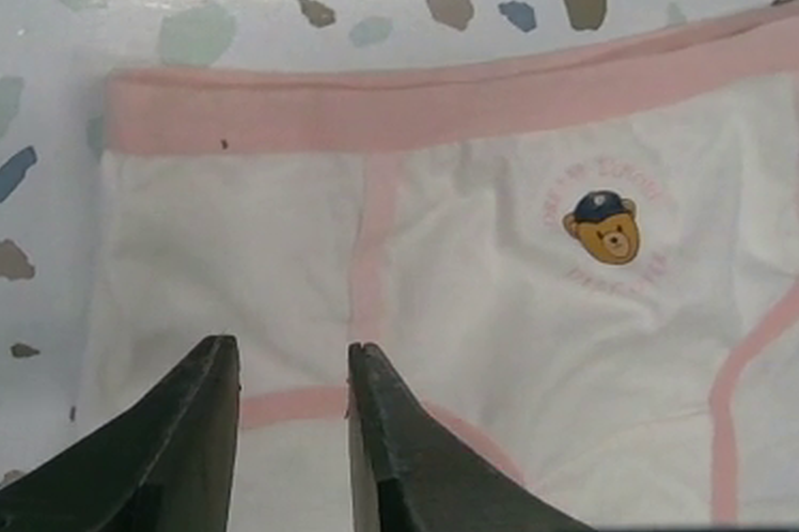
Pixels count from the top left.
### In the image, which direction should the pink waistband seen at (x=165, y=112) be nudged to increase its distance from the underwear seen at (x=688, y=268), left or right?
left

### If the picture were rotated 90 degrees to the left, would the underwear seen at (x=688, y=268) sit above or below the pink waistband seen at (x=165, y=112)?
above

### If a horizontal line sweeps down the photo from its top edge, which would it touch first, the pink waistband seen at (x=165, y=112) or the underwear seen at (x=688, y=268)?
the pink waistband

